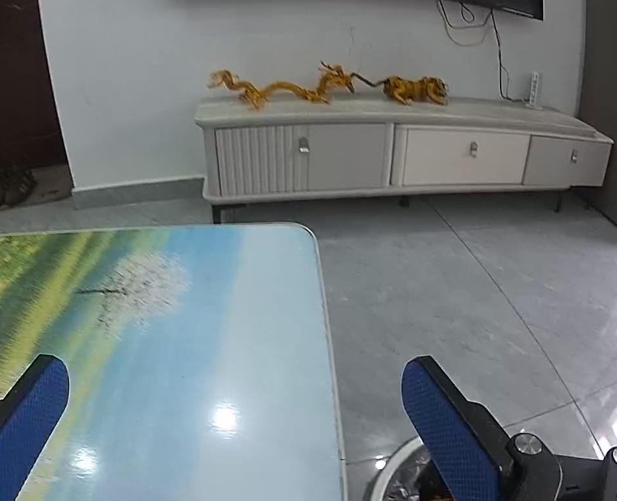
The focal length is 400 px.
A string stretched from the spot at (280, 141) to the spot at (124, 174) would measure 0.72 m.
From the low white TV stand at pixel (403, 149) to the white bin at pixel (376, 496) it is 1.14 m.
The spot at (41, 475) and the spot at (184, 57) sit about 1.41 m from each other.
